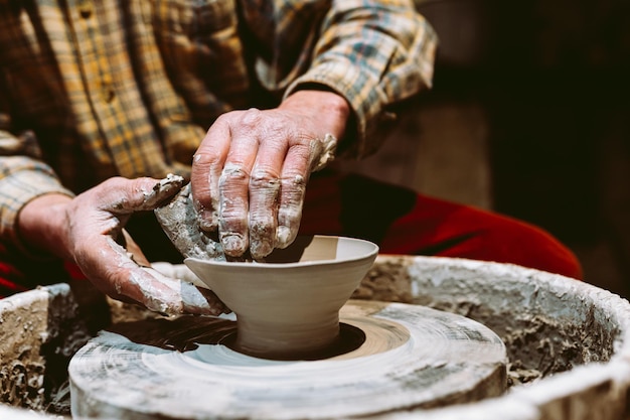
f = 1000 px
Prompt: Checking: how far is the clay bowl seen at (289, 294) from the shirt cuff seen at (358, 102)?
a) 82.9 centimetres
b) 15.3 centimetres
c) 26.8 centimetres
d) 47.1 centimetres
Response: c) 26.8 centimetres

Prompt: How far away from the viewer does the lump of clay sit?
a) 302.8 centimetres
b) 67.0 centimetres
c) 643.6 centimetres
d) 142.4 centimetres
Response: b) 67.0 centimetres

Prompt: I'd like to know which is nearer the camera: the clay bowl or the shirt cuff seen at (358, 102).
a) the shirt cuff
b) the clay bowl
Response: b) the clay bowl

